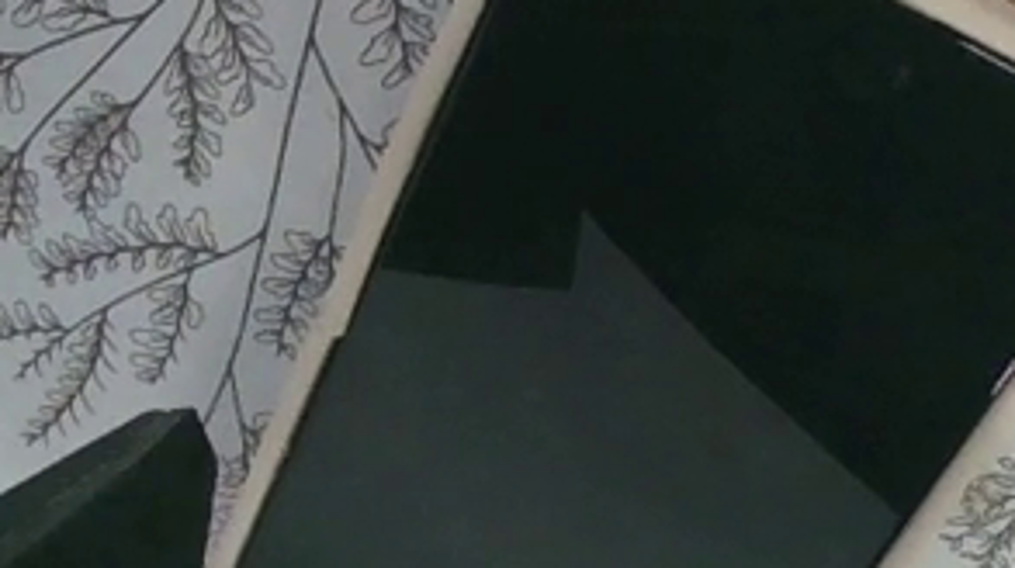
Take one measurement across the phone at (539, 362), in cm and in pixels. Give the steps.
True size ≈ 7.2 cm
Edges: (352, 258), (888, 556)
Apparent size = √((888 − 352)² + (556 − 258)²) = 613 px
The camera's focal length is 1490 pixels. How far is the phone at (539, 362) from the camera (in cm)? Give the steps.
Depth = focal length × true size / apparent size = 1490 × 7.2 / 613 = 17.5 cm
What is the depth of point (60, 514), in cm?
11.3
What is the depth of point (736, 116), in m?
0.157
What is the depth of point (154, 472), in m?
0.131
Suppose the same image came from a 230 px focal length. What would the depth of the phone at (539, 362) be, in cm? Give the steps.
Depth = focal length × true size / apparent size = 230 × 7.2 / 613 = 2.7 cm
